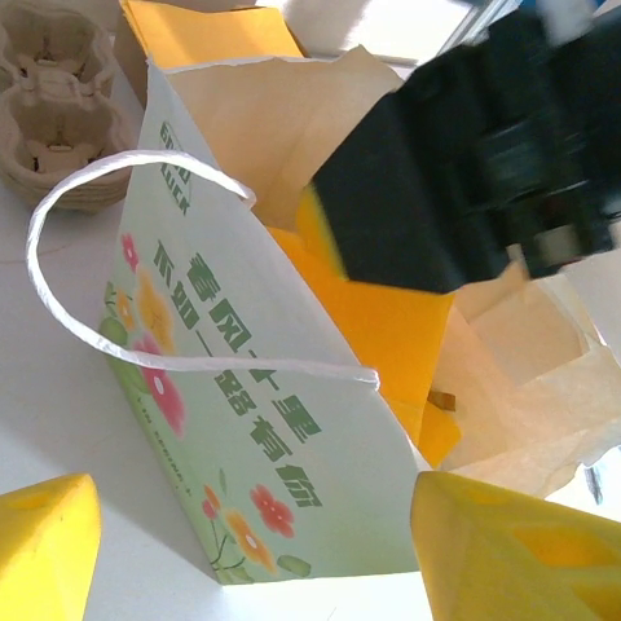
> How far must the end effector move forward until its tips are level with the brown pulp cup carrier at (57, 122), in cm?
That'd be 38.7 centimetres.
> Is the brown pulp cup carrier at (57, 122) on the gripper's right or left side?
Should be left.
